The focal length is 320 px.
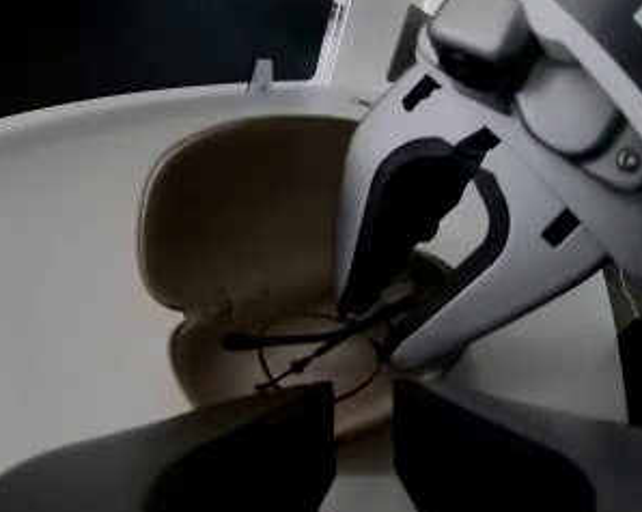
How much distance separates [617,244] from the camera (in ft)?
0.271

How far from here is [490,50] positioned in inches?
2.95

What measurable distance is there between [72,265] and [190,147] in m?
0.134

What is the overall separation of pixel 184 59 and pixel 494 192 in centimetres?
45.3

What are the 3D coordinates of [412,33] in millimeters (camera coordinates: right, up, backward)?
(256, 661, -806)

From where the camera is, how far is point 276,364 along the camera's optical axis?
0.143 metres

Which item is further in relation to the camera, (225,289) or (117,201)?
(117,201)

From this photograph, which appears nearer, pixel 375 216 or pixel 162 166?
pixel 162 166

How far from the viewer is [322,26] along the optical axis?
1.802ft

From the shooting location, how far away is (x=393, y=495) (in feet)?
0.395

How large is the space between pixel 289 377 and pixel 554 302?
231 millimetres

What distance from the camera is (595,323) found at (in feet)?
0.724

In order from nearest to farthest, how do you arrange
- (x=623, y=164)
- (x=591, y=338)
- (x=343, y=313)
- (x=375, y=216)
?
(x=623, y=164), (x=375, y=216), (x=343, y=313), (x=591, y=338)

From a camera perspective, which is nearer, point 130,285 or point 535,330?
point 130,285

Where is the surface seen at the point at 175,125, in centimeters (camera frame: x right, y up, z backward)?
(-17.4, 15.0, -35.6)

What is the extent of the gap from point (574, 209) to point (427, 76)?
0.075m

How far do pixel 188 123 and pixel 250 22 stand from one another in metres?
0.214

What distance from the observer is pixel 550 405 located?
158mm

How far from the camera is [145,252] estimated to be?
115 mm

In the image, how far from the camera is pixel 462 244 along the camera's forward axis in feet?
0.914

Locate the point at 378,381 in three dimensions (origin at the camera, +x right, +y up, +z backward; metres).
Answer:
(0.026, -0.061, -0.150)

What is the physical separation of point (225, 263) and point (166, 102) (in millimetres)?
390

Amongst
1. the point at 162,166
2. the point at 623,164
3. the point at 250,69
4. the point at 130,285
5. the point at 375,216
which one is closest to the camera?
the point at 623,164
